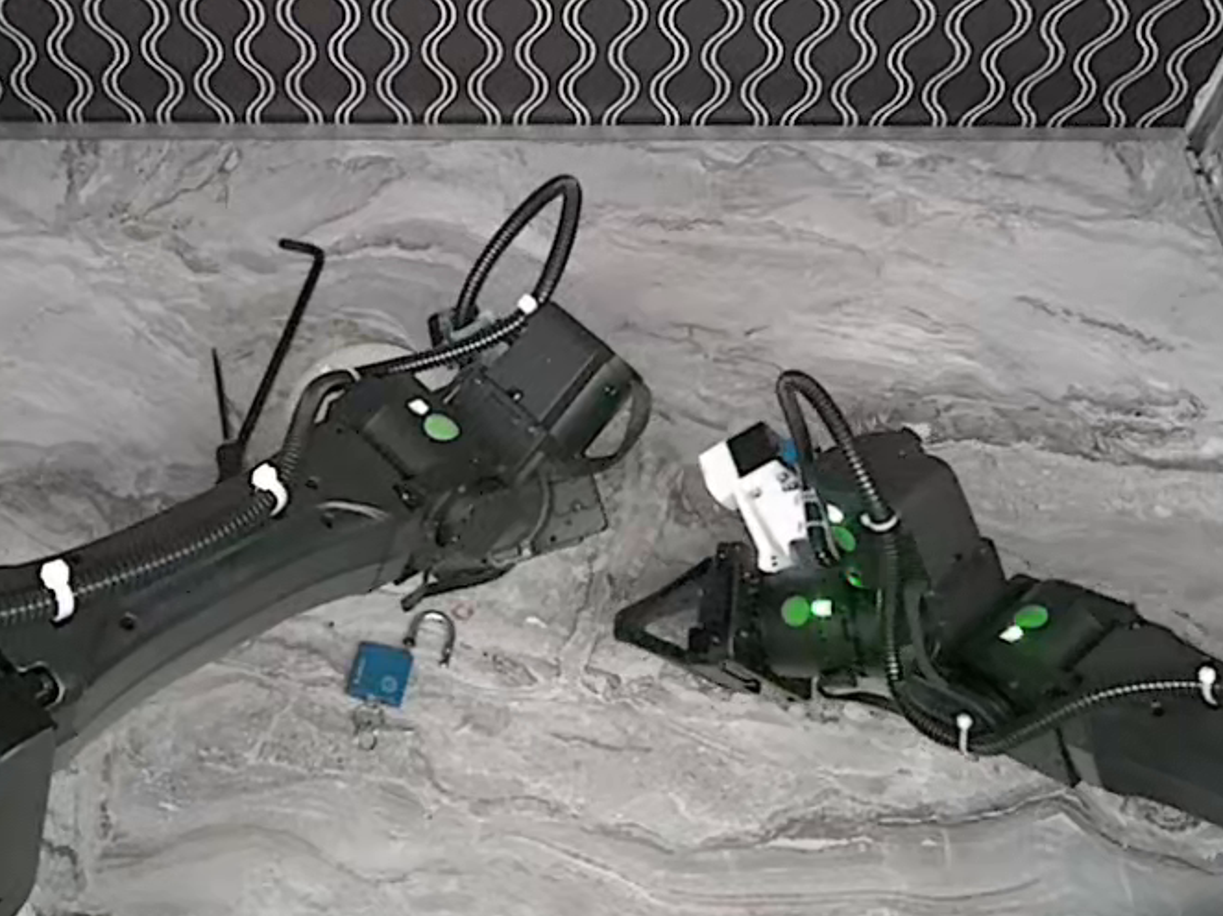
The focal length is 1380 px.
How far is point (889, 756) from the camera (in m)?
0.882
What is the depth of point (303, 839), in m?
0.851
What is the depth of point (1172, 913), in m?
0.822
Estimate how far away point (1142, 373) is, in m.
1.067
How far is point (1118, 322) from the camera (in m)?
1.105
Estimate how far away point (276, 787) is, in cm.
86.9
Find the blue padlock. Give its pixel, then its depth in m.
(377, 671), 0.912 m
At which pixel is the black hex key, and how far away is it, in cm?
(296, 313), 109.5 cm
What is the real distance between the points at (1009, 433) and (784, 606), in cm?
39.8
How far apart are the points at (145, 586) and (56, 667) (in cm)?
4.5
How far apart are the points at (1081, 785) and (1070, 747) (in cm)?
2.0
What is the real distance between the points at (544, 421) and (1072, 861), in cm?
48.2
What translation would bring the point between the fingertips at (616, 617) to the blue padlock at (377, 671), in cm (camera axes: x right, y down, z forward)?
-14.8, 6.0, 10.1
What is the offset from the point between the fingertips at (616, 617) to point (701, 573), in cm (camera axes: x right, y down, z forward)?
4.3, -3.6, -4.6
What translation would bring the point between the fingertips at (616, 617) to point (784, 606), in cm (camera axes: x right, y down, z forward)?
8.0, -2.7, -8.7
